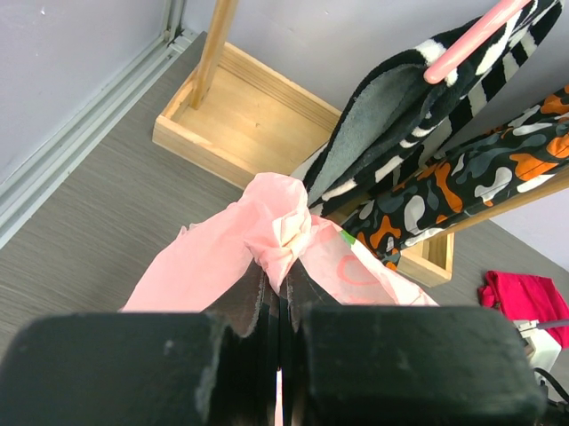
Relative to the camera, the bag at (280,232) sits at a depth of 13.5 centimeters.
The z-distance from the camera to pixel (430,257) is 67.6 centimeters.
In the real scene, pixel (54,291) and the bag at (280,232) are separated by 39.4 centimeters, point to point.
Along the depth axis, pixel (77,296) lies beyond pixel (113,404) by 38.7 centimeters.
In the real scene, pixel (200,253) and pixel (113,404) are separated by 15.5 centimeters, point to point.
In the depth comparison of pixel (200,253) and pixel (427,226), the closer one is pixel (200,253).
